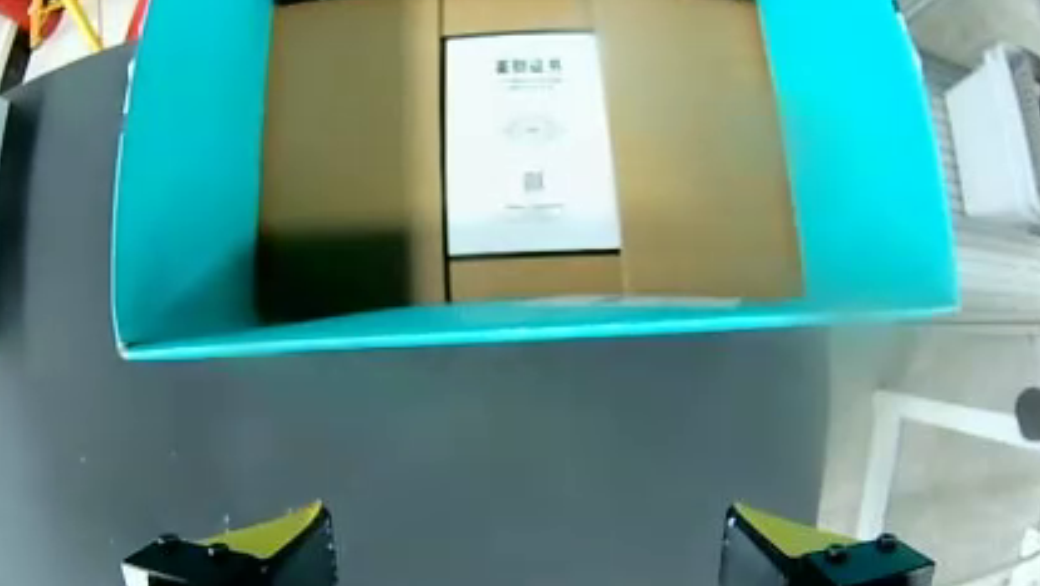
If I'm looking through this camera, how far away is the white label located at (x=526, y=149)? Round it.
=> Roughly 14 inches from the viewpoint.
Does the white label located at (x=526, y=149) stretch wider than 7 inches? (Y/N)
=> N.
